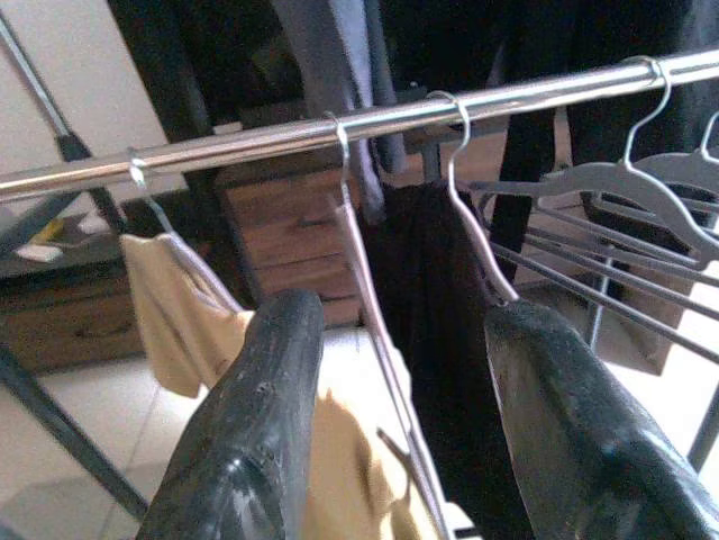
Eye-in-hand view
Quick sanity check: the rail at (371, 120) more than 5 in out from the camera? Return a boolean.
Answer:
True
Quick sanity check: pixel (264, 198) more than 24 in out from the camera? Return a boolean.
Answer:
True
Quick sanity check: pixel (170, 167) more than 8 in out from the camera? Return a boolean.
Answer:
True
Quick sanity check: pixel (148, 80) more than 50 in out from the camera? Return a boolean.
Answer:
False
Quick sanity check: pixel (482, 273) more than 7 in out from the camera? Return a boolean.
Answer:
True
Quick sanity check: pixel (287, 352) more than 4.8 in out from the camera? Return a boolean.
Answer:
False
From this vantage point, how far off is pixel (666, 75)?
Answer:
~11.4 in.
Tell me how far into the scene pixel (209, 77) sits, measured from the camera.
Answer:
~35.1 in.
